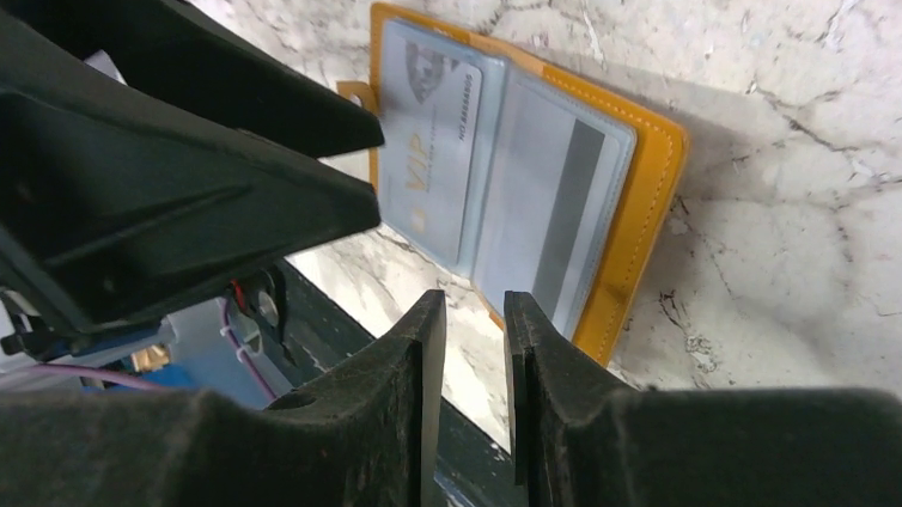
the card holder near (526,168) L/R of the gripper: right
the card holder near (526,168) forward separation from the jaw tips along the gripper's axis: 5 cm
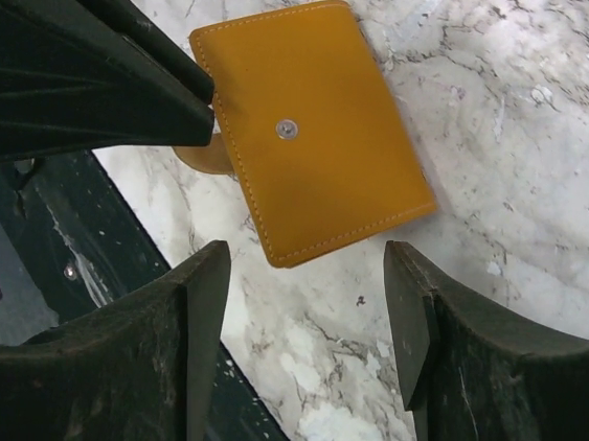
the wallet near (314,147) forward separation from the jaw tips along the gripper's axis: 5 cm
